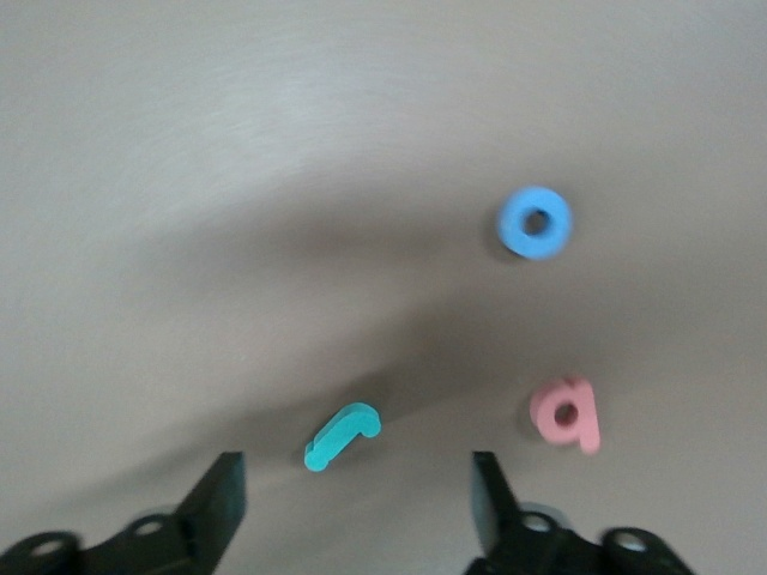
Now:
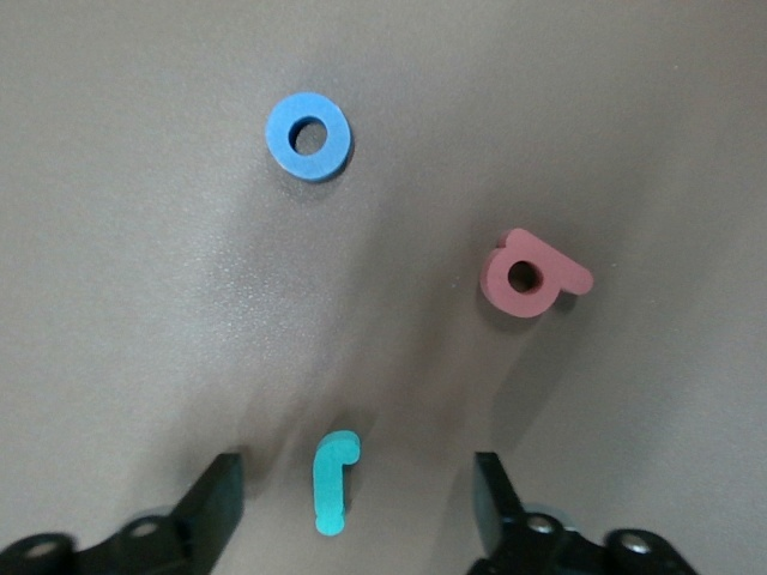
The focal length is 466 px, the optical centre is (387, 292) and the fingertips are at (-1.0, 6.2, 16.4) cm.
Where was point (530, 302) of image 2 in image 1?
[557, 434]
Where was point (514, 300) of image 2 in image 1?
[549, 426]
